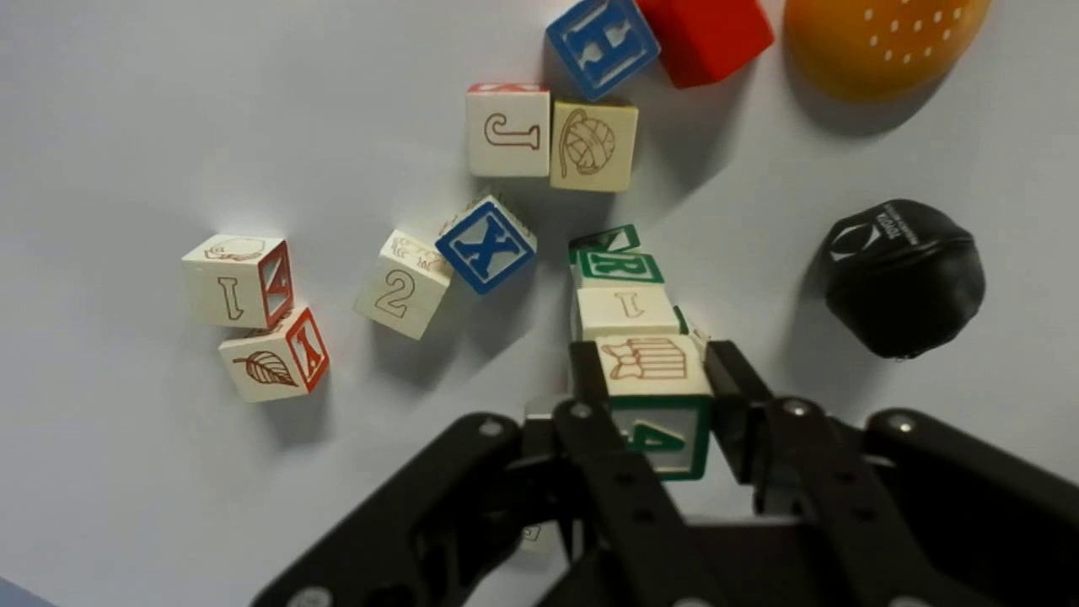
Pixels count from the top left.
If the wrist turned the camera away from the pale wooden cube at (275, 359), would it be turning left or right?
(1) left (2) right
2
Which side of the pale-wood cube at (593, 129), right or left from the camera's view, is nearer to the pale wooden cube at (275, 359) for a hand to reach in?
(1) left (2) right
1
If this photo were printed on thin paper, held up to a light and viewed from the back, on which side would the red block at (713, 32) be: right or left?
(1) right (2) left
2
